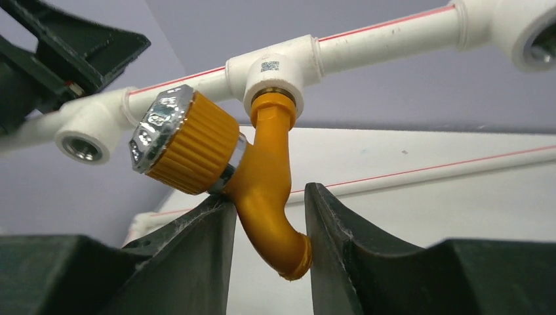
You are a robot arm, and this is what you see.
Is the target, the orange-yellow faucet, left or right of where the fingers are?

left

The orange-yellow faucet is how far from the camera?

9.8 centimetres

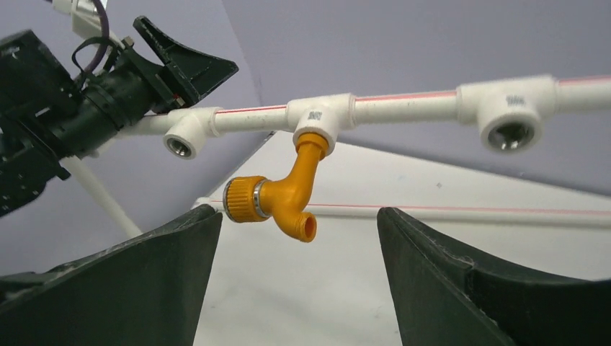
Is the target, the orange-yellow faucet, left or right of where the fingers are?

left

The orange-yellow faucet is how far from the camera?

23.4 centimetres

